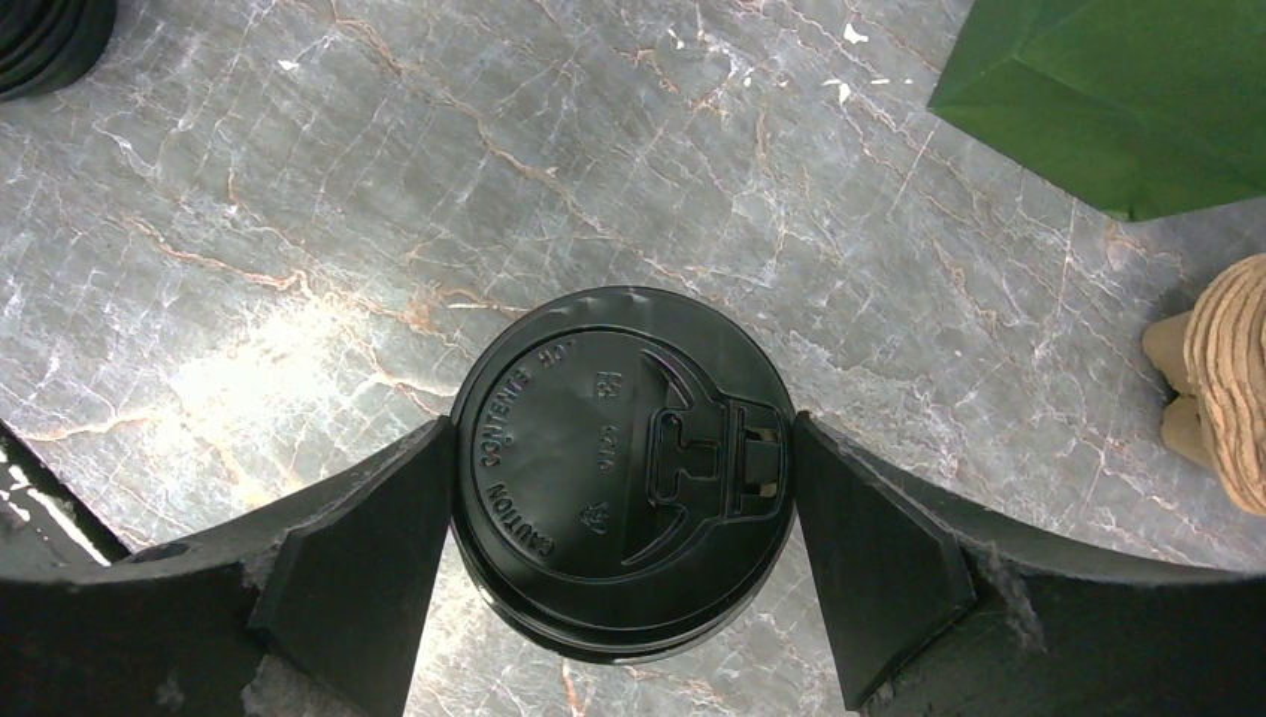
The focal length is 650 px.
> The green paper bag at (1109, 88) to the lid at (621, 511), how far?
around 8.7 inches
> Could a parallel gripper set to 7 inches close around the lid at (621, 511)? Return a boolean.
true
